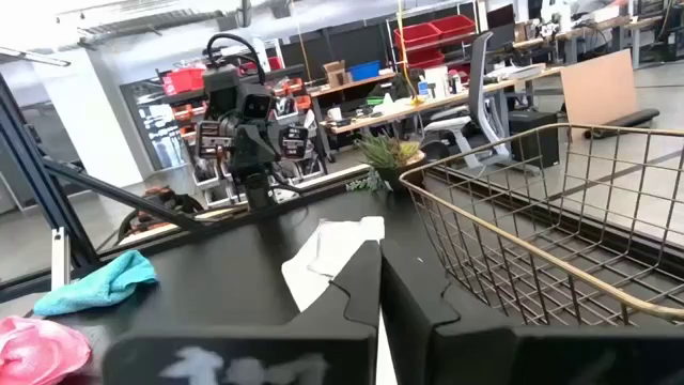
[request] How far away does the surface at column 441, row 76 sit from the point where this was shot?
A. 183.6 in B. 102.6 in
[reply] B
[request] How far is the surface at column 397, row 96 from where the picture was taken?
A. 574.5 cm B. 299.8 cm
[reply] B
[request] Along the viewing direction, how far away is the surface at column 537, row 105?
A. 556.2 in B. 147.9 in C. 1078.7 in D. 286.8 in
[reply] B
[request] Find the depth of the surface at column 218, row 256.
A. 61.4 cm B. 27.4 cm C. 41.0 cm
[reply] A
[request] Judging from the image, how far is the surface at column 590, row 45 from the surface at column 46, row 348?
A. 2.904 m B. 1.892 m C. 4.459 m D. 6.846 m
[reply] C
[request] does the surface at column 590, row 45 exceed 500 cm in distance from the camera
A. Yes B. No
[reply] B
